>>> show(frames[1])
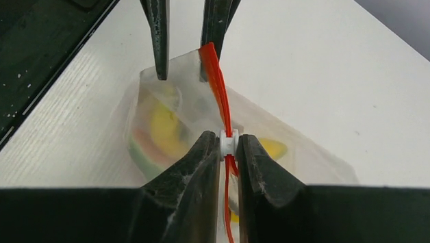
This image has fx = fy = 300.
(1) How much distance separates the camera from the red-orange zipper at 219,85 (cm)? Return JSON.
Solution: {"answer_cm": 15.1}
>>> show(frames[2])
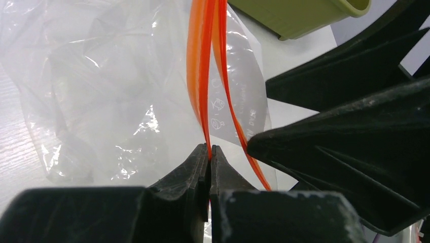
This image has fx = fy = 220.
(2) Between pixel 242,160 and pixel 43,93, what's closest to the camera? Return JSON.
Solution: {"answer": "pixel 43,93"}
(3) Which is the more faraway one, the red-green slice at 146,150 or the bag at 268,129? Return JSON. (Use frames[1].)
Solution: {"answer": "bag"}
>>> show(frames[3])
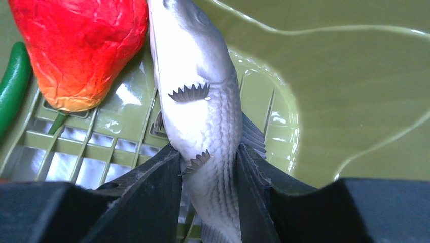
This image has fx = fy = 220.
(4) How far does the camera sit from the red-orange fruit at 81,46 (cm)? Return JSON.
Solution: {"answer_cm": 10.6}
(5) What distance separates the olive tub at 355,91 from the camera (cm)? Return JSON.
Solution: {"answer_cm": 15.3}
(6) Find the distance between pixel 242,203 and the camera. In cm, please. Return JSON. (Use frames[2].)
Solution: {"answer_cm": 3.2}
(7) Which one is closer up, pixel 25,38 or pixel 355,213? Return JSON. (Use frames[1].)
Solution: {"answer": "pixel 355,213"}
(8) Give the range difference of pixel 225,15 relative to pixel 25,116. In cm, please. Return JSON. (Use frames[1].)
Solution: {"answer_cm": -19.5}
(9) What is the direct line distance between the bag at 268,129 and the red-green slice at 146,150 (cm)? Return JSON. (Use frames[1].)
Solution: {"answer_cm": 18.4}
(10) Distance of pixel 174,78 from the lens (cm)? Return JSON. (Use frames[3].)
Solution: {"answer_cm": 10.6}
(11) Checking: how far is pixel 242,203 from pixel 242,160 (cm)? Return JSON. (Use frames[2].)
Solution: {"answer_cm": 37.7}
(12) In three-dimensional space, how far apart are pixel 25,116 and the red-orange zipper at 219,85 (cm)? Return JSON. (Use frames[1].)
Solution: {"answer_cm": 27.8}
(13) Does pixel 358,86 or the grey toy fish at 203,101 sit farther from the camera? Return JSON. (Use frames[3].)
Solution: {"answer": "pixel 358,86"}
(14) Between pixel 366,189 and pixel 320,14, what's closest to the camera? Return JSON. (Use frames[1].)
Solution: {"answer": "pixel 366,189"}
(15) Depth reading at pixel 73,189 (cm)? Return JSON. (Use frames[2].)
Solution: {"answer_cm": 3.4}
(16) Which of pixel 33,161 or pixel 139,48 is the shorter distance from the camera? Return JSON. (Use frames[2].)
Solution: {"answer": "pixel 33,161"}
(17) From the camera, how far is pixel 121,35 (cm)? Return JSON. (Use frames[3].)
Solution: {"answer_cm": 10.9}
